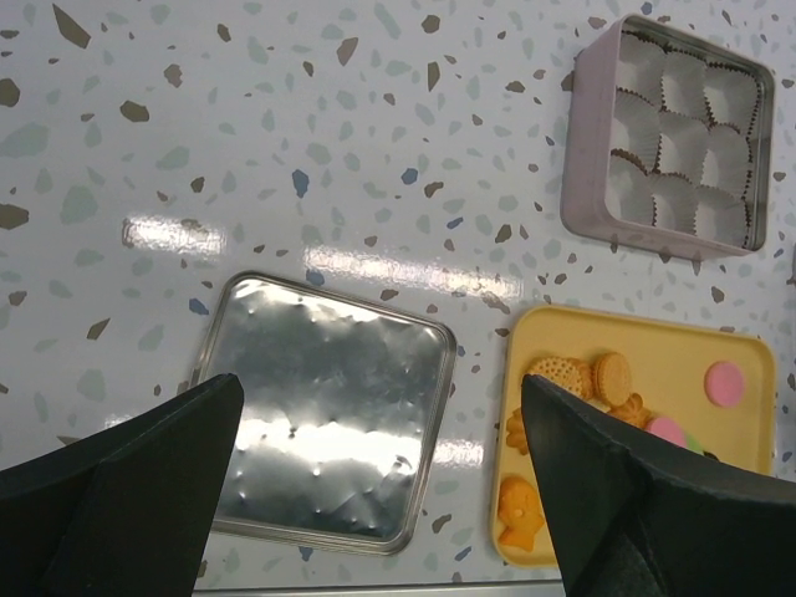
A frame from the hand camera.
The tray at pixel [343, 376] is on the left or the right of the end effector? left
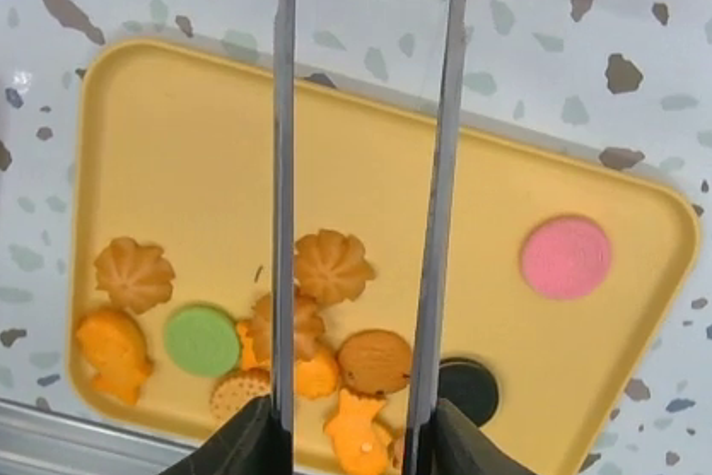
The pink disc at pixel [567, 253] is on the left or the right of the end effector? right
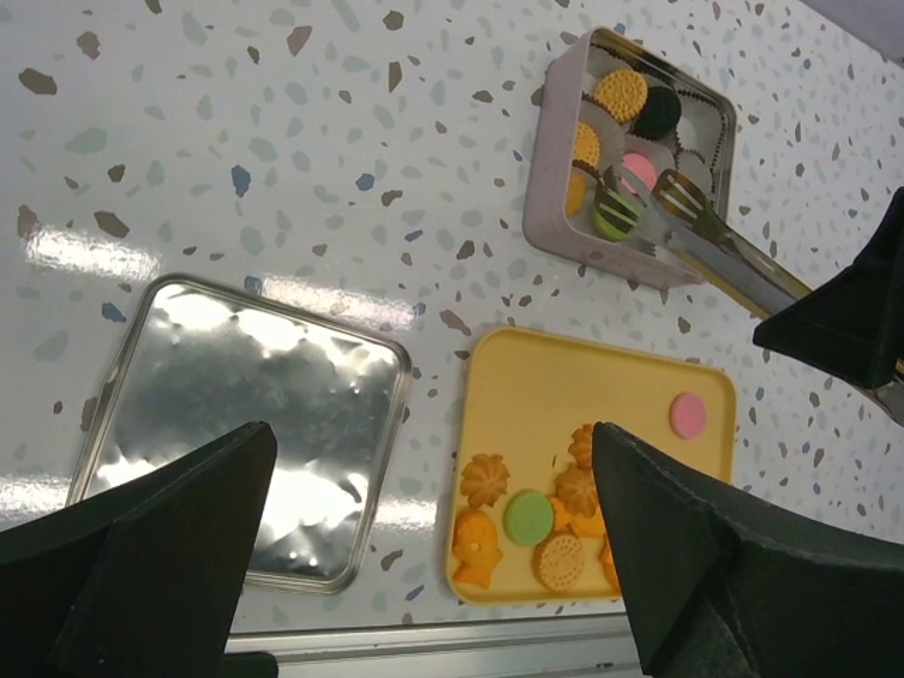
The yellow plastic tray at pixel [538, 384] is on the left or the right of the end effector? right
